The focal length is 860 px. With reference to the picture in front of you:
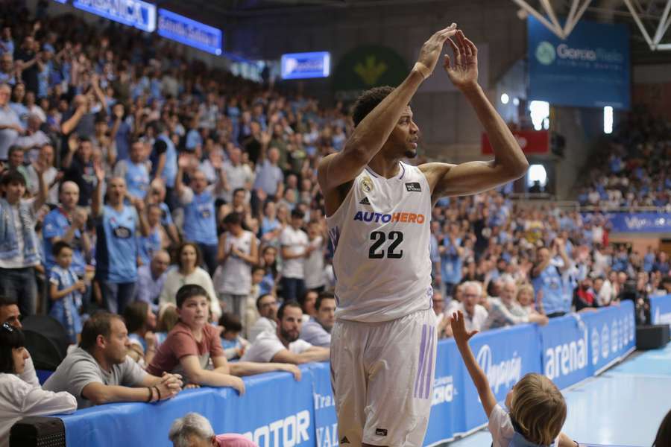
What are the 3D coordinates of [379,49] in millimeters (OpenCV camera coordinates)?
(1600, -6278, 30984)

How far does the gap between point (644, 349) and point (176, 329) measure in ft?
42.5

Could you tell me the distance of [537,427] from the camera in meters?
4.06

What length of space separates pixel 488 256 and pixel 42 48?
411 inches

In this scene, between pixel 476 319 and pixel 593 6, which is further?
pixel 593 6

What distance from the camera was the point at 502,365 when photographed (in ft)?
30.7

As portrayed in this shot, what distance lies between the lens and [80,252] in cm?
988

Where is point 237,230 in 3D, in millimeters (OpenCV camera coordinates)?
(-1238, 89, 10852)

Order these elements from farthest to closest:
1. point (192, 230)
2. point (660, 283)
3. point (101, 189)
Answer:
point (660, 283) > point (192, 230) > point (101, 189)

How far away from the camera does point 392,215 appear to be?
3.64m

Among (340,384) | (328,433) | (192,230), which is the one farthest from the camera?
(192,230)

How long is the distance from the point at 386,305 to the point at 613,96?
25.5 metres

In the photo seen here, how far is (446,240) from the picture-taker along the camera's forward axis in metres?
18.7

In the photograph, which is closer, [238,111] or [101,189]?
[101,189]

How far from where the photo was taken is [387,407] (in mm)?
3525

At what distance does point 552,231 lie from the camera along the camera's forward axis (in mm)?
25594

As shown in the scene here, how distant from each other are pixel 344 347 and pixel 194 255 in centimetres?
554

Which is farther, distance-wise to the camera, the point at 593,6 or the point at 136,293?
the point at 593,6

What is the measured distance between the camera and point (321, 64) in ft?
105

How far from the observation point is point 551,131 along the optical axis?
32500mm

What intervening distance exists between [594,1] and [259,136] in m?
19.2

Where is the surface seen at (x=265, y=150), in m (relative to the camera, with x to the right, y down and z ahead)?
(-1.25, -1.29, 15.21)

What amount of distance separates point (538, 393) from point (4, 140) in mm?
8377
